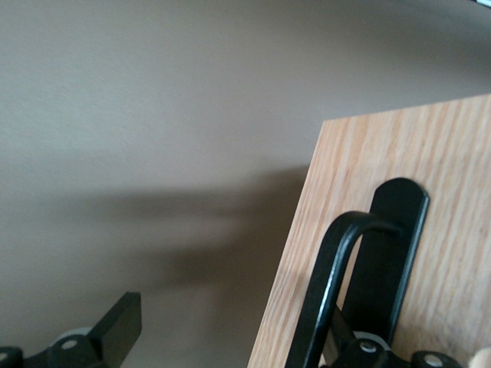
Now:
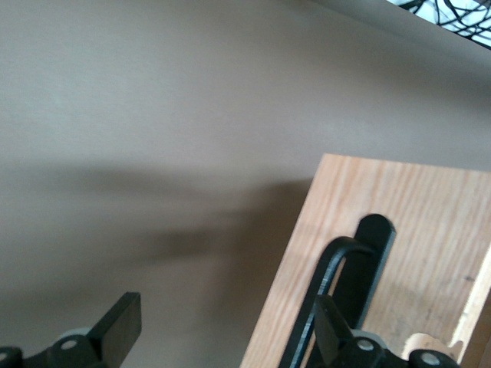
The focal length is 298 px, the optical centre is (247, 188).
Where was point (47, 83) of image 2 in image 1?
out of view
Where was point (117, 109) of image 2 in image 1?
[63, 94]
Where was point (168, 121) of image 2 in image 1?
[127, 107]
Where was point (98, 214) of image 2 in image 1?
[48, 221]
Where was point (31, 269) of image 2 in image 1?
out of view
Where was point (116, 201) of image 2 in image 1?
[69, 204]
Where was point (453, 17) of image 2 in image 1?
out of view
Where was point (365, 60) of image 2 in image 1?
[358, 28]
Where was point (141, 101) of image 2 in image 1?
[92, 85]
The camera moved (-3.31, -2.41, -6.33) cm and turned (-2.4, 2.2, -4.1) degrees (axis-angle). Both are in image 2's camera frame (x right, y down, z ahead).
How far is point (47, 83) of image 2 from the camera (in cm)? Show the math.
Same point in image 1: out of view, so can't triangulate
Estimated depth ~ 30.3 cm
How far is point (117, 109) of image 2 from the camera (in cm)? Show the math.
Same point in image 1: (63, 94)
Lens distortion: small
Corrected for the turn = (63, 94) rotated by (2.4, -2.2, 4.1) degrees = (52, 64)
Parallax in x = 52 - 117 = -65 px
Pixels from centre = 52 - 247 = -195 px
Depth = (focal length * move right - pixels from centre * move ahead) / parallax = (298 * (-3.31) - (-195) * (-6.33)) / (-65) = (-986.38 - 1234.35) / (-65) = -2220.73 / (-65) = 34.2 cm
